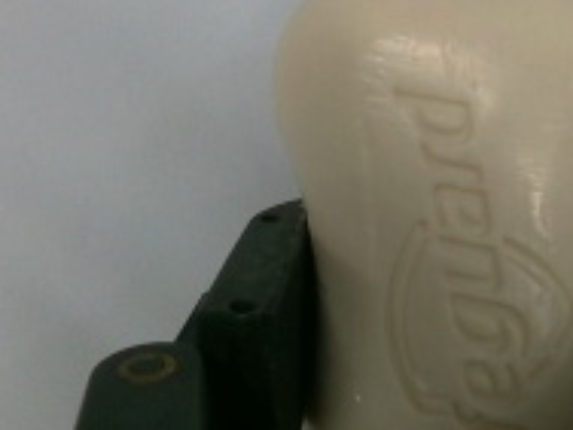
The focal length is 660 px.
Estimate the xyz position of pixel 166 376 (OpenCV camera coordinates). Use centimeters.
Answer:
(-1.1, 1.6, 6.7)

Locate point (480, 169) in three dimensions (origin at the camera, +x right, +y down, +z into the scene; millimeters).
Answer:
(20, -5, 66)

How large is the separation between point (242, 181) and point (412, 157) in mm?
49

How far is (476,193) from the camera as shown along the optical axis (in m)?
0.066

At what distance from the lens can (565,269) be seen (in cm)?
6.6

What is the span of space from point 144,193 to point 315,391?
5.2 cm

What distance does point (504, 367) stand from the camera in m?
0.066

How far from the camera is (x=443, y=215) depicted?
67 mm

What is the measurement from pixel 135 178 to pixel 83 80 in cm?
1.9

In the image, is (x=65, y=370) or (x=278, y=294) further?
(x=65, y=370)

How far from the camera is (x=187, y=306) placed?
0.114 meters

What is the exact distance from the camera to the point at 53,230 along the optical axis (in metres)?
0.119

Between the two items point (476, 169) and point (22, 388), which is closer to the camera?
point (476, 169)

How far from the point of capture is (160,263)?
0.115m

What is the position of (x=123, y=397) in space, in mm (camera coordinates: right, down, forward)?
(-15, 17, 65)

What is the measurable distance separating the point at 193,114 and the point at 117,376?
5.7 centimetres

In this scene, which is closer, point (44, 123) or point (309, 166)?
point (309, 166)

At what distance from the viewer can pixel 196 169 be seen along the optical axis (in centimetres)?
11.4

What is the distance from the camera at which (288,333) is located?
0.072 m

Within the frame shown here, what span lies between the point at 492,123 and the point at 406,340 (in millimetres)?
24
